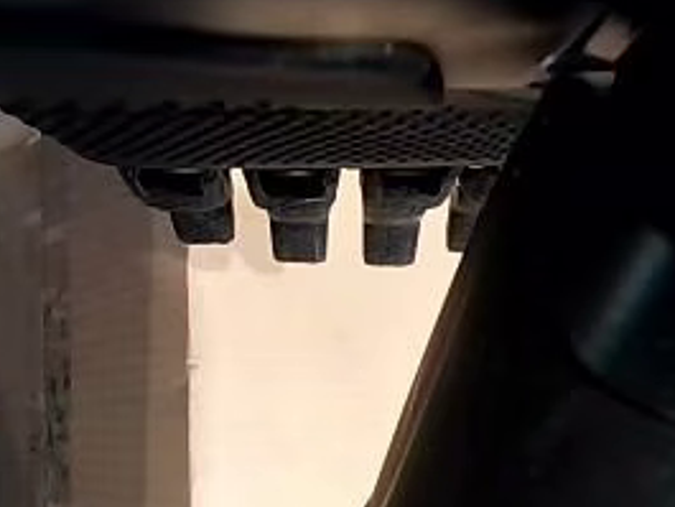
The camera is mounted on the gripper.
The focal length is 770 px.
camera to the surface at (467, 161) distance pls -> 101 mm
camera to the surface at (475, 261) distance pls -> 64 mm
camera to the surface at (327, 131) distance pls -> 87 mm
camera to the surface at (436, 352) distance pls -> 68 mm
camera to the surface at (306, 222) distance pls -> 174 mm
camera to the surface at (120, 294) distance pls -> 294 mm
